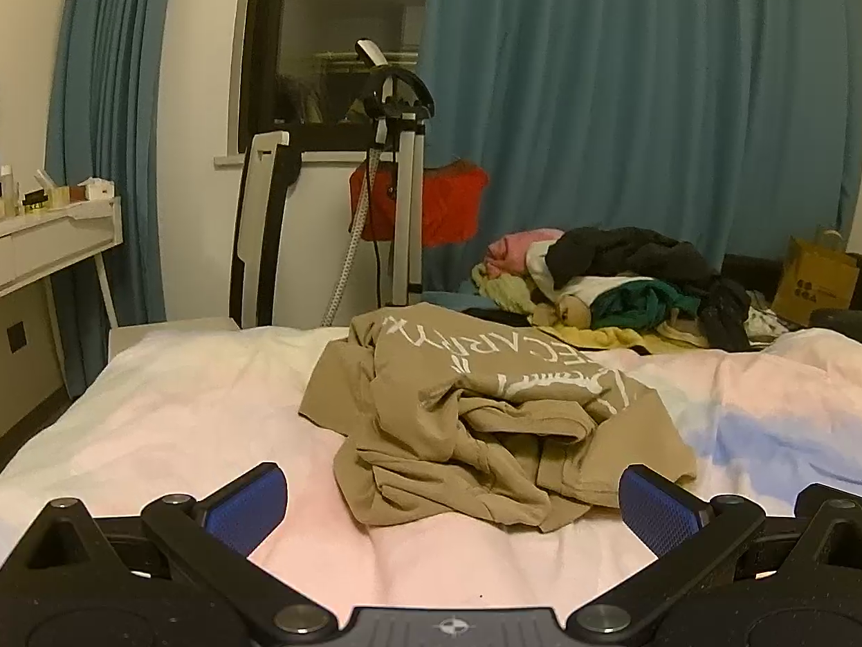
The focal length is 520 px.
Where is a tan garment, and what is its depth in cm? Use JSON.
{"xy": [482, 419], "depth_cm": 43.9}
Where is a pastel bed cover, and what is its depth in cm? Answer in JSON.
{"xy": [186, 410], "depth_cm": 48.4}
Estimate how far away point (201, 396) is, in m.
0.51
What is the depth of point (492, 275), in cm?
145.2
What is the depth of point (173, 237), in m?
1.66
